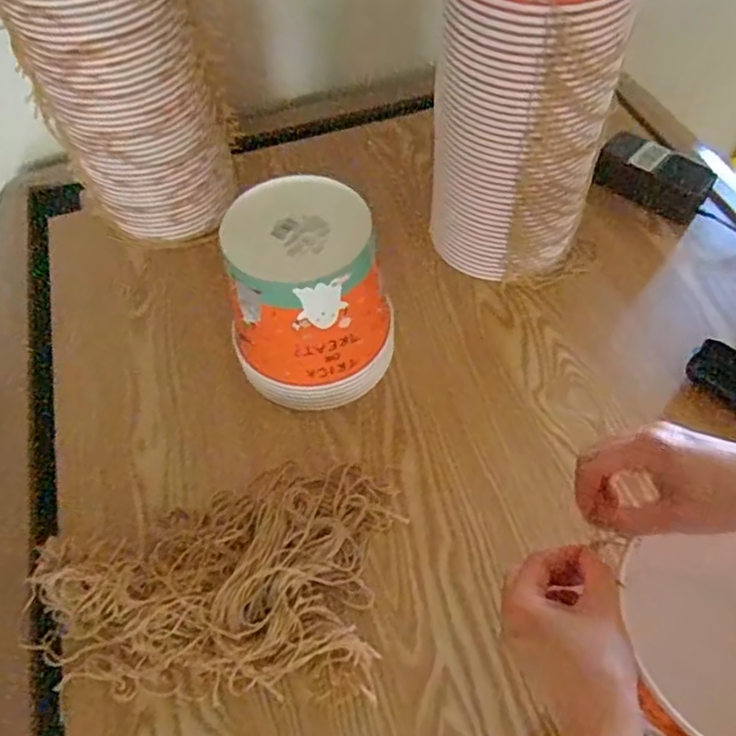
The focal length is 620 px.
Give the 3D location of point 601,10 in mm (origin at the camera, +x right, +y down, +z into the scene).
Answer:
(175, -268, 463)

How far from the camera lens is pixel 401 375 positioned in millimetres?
646

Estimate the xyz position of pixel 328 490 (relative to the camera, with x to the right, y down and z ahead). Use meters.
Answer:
(-0.036, 0.113, 0.569)

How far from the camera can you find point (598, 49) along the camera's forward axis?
1.624ft

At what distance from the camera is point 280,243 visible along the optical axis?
52.5cm

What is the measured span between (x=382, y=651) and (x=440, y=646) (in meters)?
0.047

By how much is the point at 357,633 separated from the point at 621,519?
0.232m

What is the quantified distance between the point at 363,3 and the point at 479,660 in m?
0.837

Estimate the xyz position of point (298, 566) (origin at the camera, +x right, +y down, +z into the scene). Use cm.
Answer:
(-5.7, 16.4, 51.0)

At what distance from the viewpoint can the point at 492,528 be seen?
1.824 ft

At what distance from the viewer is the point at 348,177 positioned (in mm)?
868

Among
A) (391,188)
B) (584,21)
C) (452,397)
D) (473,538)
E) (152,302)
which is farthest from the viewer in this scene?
(391,188)

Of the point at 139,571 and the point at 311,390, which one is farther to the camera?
the point at 311,390

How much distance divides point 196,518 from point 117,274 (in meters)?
0.336

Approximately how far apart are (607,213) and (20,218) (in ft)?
2.447

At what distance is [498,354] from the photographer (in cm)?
66.1

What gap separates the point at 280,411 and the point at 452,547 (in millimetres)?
214

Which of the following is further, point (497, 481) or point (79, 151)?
point (79, 151)

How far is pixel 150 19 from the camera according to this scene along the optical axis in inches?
22.73

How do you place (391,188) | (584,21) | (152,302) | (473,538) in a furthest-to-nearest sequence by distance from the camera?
(391,188)
(152,302)
(473,538)
(584,21)

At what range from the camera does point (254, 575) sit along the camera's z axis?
495 mm

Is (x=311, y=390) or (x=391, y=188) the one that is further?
(x=391, y=188)

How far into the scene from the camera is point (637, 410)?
61.7 centimetres
